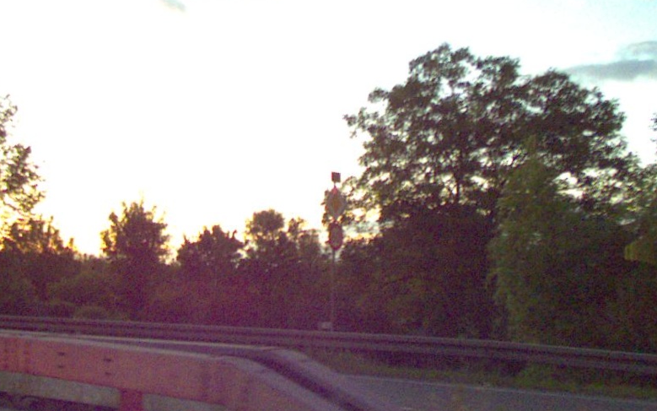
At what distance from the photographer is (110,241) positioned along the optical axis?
40.3 m

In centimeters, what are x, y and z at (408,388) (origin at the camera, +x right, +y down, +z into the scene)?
(130, 297, 1423)

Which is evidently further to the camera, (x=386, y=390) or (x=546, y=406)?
(x=386, y=390)

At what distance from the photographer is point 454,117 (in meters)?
34.0

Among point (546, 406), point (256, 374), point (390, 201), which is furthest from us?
point (390, 201)

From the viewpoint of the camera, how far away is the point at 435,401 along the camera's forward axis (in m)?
12.5

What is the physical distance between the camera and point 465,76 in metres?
36.0

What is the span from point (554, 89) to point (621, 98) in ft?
8.88

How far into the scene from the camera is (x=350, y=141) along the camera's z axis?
35.5m

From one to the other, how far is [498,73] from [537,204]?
1522 cm

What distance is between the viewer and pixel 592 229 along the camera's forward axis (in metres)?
19.1

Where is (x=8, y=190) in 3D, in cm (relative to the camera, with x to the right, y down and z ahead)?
(-1303, -64, 3282)

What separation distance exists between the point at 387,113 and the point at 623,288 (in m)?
19.1

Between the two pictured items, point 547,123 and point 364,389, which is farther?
point 547,123

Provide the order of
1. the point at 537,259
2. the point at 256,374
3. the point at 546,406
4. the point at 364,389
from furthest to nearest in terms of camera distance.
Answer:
the point at 537,259, the point at 256,374, the point at 364,389, the point at 546,406

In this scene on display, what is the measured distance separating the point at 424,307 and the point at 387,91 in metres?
9.21

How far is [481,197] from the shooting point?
33.0m

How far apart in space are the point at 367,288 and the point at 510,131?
8168mm

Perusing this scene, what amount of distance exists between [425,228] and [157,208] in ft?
51.7

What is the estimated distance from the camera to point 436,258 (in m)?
32.8

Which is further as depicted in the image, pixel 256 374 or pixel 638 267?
pixel 638 267

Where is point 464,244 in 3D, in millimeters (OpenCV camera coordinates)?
(4876, 1432, 32333)

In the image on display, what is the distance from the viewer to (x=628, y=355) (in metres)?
17.5
